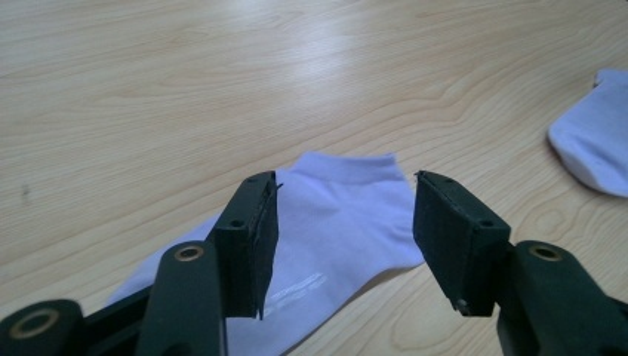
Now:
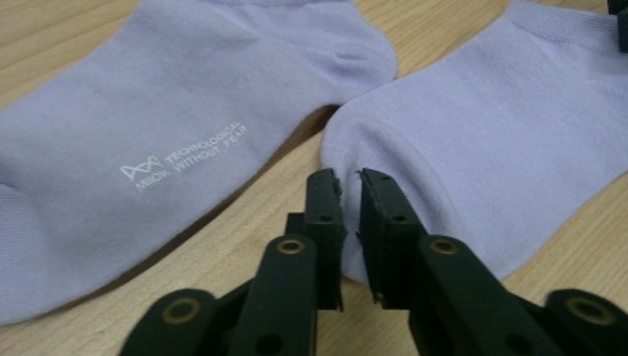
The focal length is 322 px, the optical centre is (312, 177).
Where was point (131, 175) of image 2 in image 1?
hidden
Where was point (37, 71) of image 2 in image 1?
[190, 217]
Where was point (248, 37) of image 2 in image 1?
[332, 207]
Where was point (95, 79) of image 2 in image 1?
hidden
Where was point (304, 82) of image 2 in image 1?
[370, 247]
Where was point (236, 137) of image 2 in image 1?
[318, 284]
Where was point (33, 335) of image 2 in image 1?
out of view
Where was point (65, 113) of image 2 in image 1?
hidden
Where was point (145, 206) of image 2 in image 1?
[255, 333]
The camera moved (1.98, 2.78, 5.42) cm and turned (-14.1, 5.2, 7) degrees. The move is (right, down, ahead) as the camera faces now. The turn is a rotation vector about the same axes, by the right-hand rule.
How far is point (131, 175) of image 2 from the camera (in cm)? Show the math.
In image 1: hidden, so can't triangulate
Estimated depth ≈ 10.3 cm
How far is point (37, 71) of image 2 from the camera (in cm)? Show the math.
In image 1: (190, 217)
Lens distortion: small
Corrected for the turn = (190, 217) rotated by (14.1, -5.2, -7) degrees = (157, 154)
Disparity in x = 157 − 37 = 120 px
Pixels from centre = 157 − 312 = -155 px
Depth = (focal length × move right − pixels from centre × move ahead) ÷ disparity = (322 × 1.98 − (-155) × 5.42) ÷ 120 = (637.56 − (-840.1)) ÷ 120 = 1477.66 ÷ 120 = 12.3 cm
